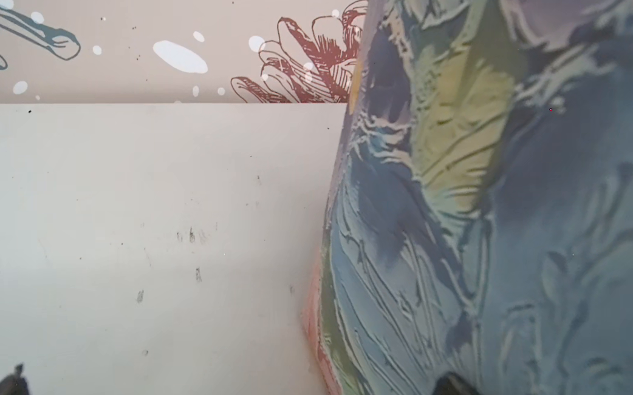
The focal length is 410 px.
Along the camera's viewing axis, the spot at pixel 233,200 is 34 cm out.
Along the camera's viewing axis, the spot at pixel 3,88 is 40 cm out.
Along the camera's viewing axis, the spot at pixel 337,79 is 51 cm out.
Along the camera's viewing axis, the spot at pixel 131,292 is 25 cm out.
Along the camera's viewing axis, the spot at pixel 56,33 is 39 cm out.
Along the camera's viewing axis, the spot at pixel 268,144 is 41 cm out.
